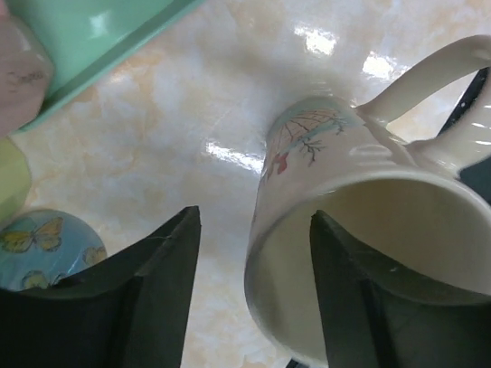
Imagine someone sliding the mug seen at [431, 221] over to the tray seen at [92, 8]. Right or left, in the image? left
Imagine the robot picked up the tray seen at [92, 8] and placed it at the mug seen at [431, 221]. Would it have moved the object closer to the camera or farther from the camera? closer
